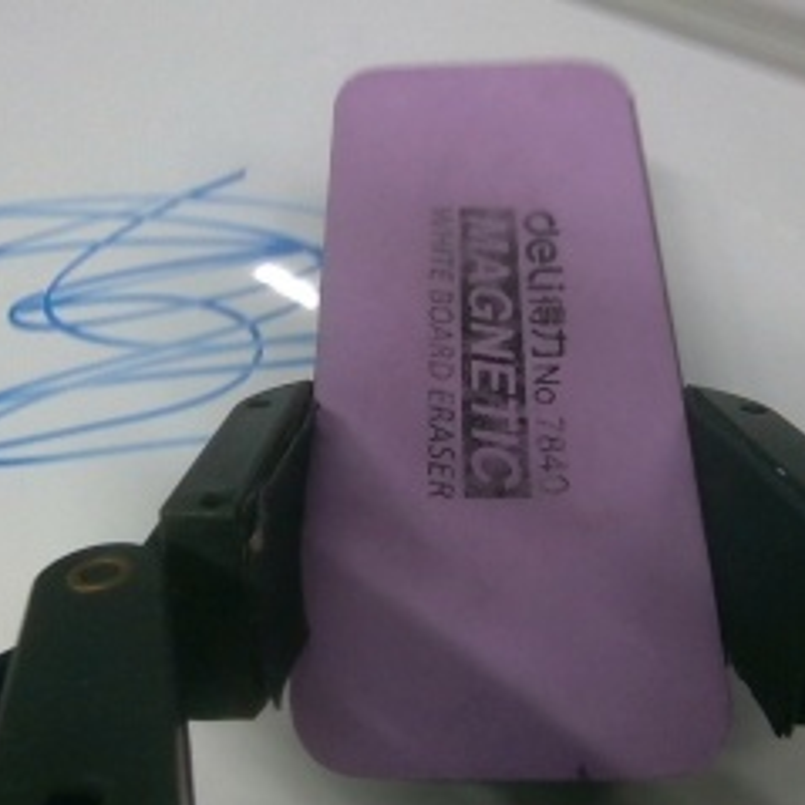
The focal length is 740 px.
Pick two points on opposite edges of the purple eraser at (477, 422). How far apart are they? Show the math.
Actual size ≈ 4.5 cm
Edges: (318, 422), (682, 422)
Size in pixels = 682 − 318 = 364 px
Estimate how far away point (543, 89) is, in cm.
11.1
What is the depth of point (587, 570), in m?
0.084
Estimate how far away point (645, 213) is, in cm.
9.9
